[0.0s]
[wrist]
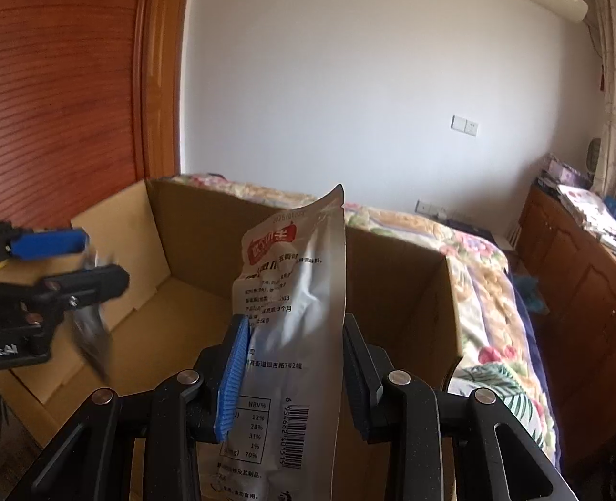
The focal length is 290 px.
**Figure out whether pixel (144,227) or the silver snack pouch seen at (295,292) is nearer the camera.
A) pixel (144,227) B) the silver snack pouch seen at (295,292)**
B

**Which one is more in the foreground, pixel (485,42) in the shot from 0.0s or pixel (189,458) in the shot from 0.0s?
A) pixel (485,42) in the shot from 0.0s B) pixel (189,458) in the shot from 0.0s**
B

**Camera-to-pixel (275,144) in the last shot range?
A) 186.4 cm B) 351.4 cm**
A

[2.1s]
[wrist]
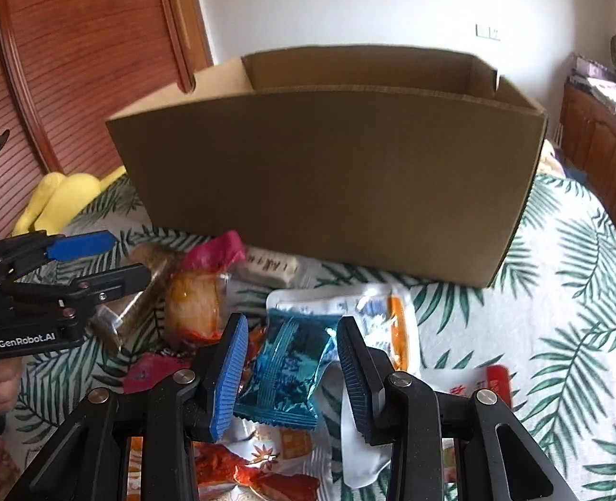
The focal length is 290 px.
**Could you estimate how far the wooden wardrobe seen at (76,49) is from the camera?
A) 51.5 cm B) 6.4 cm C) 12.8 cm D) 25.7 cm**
A

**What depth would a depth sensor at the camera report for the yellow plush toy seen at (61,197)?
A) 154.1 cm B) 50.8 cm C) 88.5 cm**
B

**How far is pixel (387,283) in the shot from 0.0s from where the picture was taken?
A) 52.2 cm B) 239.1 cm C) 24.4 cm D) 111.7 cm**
C

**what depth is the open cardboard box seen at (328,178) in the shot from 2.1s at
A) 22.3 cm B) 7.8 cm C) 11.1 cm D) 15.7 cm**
D

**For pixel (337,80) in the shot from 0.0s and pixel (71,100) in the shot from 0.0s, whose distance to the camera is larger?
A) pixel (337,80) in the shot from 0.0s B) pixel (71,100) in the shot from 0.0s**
A

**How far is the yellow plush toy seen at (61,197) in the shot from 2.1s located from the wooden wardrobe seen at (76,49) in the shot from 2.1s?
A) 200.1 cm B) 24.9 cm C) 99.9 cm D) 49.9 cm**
D

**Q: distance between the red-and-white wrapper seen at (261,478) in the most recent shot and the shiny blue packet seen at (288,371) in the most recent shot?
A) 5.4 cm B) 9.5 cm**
A

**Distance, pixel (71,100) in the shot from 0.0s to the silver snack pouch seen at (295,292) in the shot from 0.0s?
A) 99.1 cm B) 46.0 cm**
A

